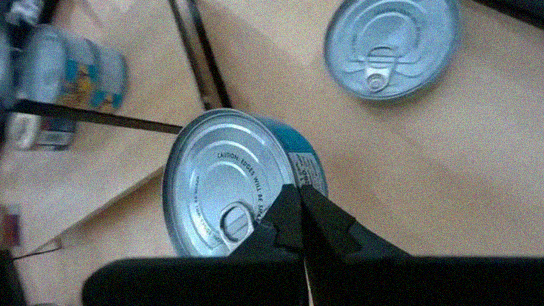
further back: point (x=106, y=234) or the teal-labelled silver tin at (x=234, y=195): Point (x=106, y=234)
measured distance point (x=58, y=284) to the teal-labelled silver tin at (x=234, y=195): 49.5 centimetres
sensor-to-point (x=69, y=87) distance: 25.7 centimetres
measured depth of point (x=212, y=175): 13.6 centimetres
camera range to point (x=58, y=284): 44.5 centimetres
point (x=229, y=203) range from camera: 13.1 centimetres
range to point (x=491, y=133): 18.1 centimetres
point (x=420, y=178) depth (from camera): 20.0 centimetres
